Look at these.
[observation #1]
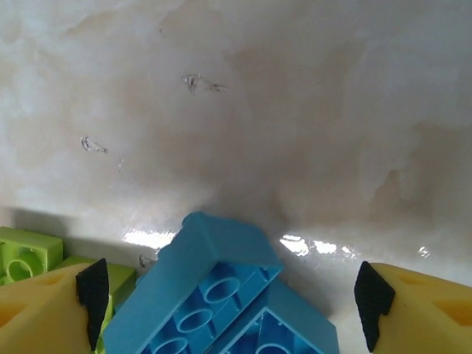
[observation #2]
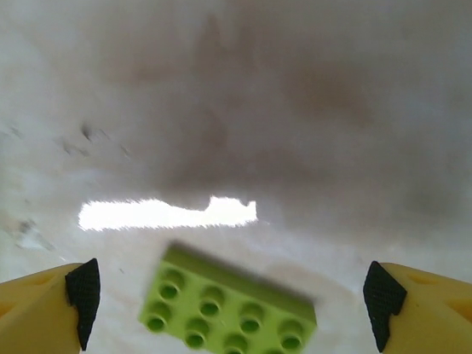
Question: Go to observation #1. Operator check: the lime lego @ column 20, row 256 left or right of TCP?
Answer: left

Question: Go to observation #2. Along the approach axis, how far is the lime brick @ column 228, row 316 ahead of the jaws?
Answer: roughly 2.0 cm

